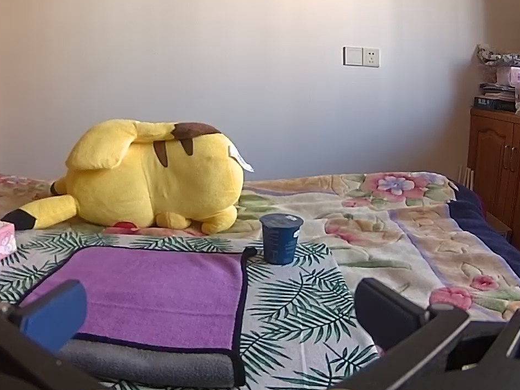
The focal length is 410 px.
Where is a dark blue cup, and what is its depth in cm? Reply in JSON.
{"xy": [280, 239], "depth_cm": 58.4}
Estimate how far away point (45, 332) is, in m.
0.096
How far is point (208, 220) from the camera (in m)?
0.803
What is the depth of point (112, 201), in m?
0.767
